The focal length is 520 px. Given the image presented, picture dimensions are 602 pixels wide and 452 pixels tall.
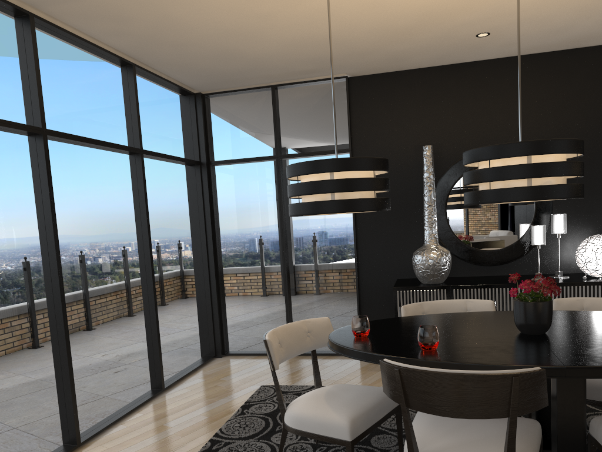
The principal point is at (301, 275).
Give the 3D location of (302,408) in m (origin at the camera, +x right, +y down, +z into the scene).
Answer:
(0.01, 0.69, 2.70)

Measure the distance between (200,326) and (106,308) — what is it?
1579 mm

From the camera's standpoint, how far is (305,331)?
305 cm

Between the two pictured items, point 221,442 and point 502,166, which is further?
point 221,442

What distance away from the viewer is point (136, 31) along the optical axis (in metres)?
3.53

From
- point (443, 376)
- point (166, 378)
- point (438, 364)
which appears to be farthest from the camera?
point (166, 378)

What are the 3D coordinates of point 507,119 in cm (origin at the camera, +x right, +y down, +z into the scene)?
(187, -141, 471)

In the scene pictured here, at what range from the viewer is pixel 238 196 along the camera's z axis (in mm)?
5377

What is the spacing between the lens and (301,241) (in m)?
5.28

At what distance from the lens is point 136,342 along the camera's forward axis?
4.18m

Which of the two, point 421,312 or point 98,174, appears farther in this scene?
point 98,174

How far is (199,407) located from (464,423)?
7.59 feet

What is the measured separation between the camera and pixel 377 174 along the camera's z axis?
286 centimetres

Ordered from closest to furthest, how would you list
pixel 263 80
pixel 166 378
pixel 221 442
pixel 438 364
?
pixel 438 364 < pixel 221 442 < pixel 166 378 < pixel 263 80

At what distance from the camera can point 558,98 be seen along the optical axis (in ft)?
15.1

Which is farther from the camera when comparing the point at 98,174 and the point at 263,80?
the point at 263,80

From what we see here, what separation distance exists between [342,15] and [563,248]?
9.43ft

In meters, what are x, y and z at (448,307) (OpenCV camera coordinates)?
(0.98, 0.21, 3.45)

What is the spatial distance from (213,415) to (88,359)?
98 centimetres

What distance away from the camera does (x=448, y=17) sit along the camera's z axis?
3620mm

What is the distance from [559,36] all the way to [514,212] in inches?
57.8

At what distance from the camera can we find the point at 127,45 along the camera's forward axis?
148 inches

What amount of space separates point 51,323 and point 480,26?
3656 mm
